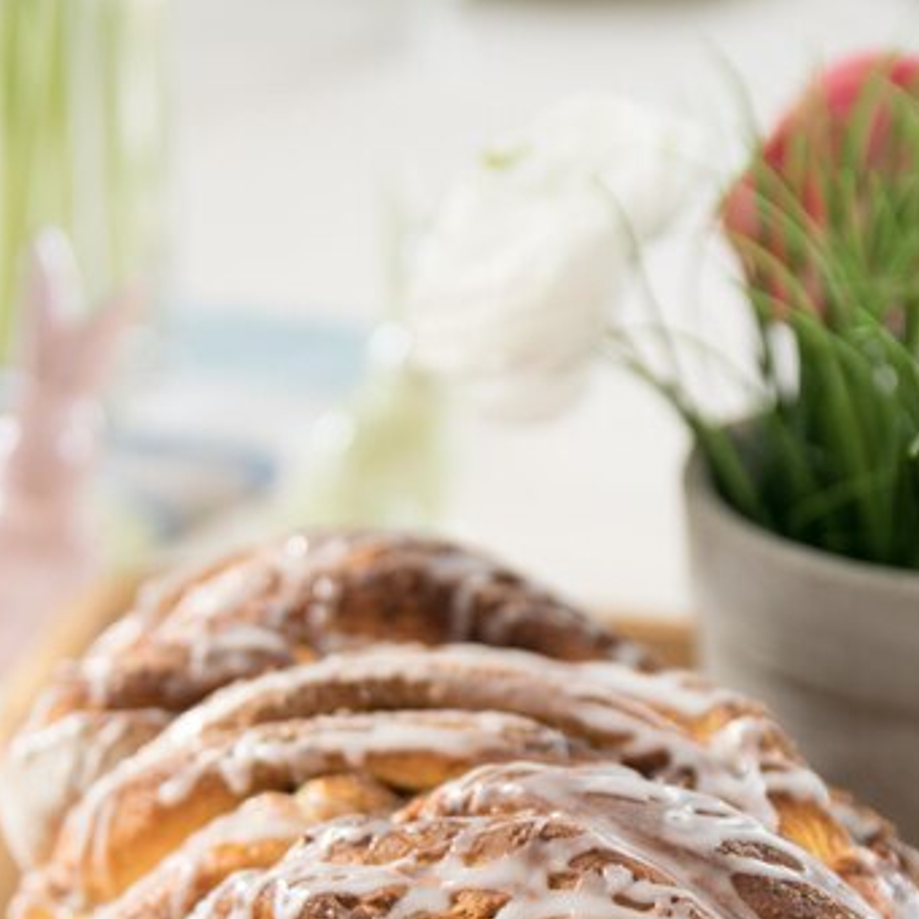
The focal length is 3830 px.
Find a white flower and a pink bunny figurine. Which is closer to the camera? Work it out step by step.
White flower: at (543, 251), depth ≈ 80.3 cm
Pink bunny figurine: at (33, 475), depth ≈ 100.3 cm
Compare the depths: 80.3 < 100.3
Closer: white flower
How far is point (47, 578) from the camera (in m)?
1.007
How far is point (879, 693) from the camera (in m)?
0.815
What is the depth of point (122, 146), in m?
1.143
